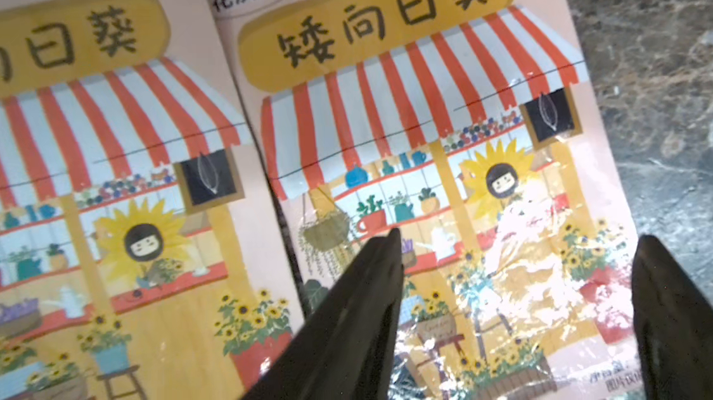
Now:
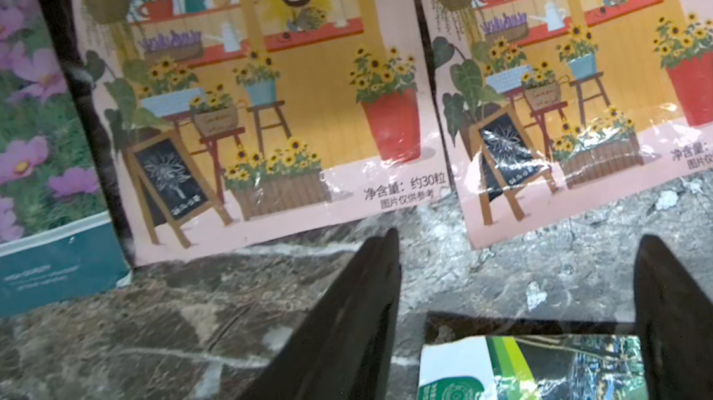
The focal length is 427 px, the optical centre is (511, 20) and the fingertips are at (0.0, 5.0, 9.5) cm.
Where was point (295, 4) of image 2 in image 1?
[144, 259]
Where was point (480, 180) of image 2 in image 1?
out of view
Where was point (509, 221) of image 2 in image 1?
out of view
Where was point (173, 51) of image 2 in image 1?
[3, 327]
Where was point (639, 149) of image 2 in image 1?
[551, 374]
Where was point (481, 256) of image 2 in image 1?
out of view
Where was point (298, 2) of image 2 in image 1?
[148, 256]
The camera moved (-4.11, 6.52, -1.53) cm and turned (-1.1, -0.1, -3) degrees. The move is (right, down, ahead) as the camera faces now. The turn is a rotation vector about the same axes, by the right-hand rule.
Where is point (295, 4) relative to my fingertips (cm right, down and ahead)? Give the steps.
Same point in image 1: (144, 259)
Lens distortion: small
With the camera's turn undone = (144, 259) rotated by (1.1, 0.1, 3) degrees = (137, 229)
Parallax in y = 229 − 4 = 225 px
Pixels from centre = 229 − 20 = 209 px
Depth = (focal length × move down − pixels from centre × move ahead) / parallax = (427 × 6.52 − 209 × (-1.53)) / 225 = (2784.04 − (-319.77)) / 225 = 3103.81 / 225 = 13.8 cm
Right of the camera = (x − centre x) × depth / focal length = (295 − 511) × 13.8 / 427 = -7.0 cm
Down from the camera = (y − centre y) × depth / focal length = (4 − 20) × 13.8 / 427 = -0.5 cm
From the fingertips = (right, down, depth) − fingertips = (-7.0, -0.5, 13.8) − (0.0, 5.0, 9.5) = (-7.0, -5.5, 4.3) cm
If I closed now, would that point be between the fingertips? no
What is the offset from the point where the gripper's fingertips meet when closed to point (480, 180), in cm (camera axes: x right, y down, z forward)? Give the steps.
Same point in image 1: out of view, so can't triangulate
Depth ≈ 15.7 cm
Right of the camera ≈ -1.1 cm
Down from the camera ≈ 5.5 cm
From the fingertips = (right, down, depth) − fingertips = (-1.1, 5.5, 15.7) − (0.0, 5.0, 9.5) = (-1.1, 0.5, 6.2) cm
If I closed now, would that point be between the fingertips? no
